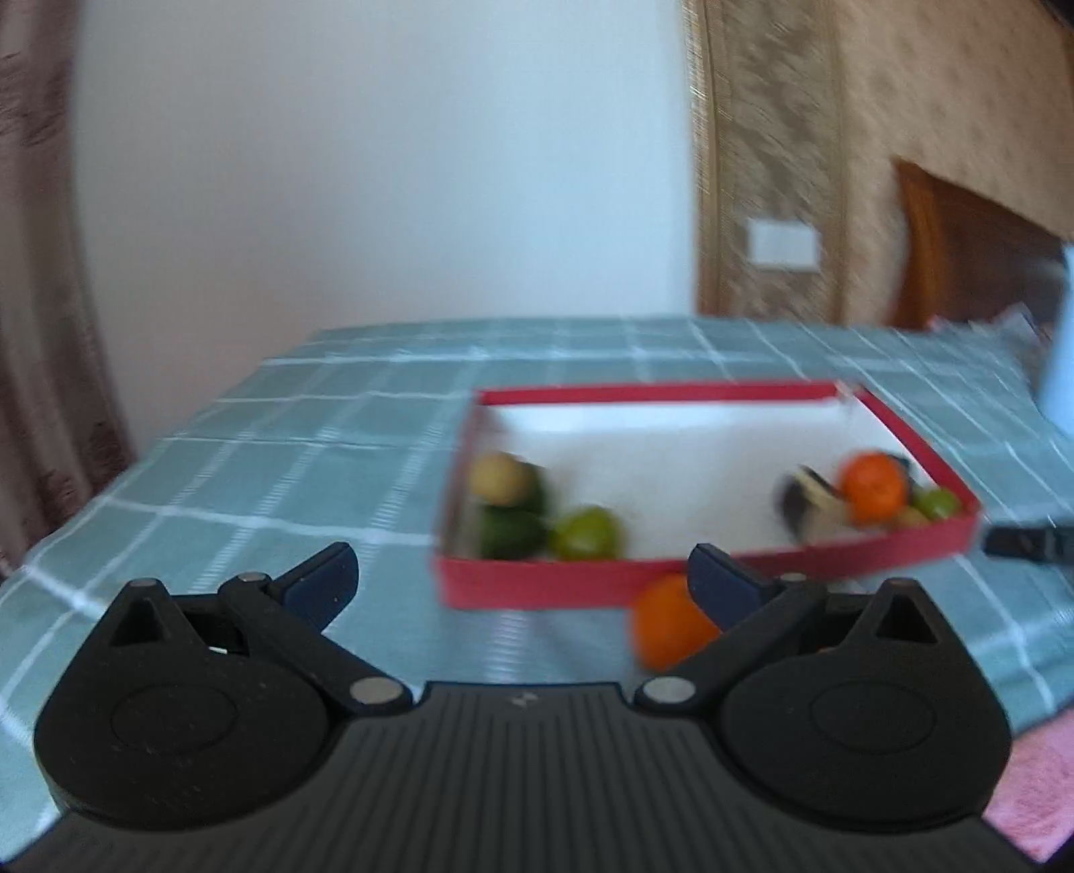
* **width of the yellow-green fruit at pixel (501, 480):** 3.2 cm
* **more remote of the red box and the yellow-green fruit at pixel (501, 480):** the red box
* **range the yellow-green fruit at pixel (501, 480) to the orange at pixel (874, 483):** 20.6 cm
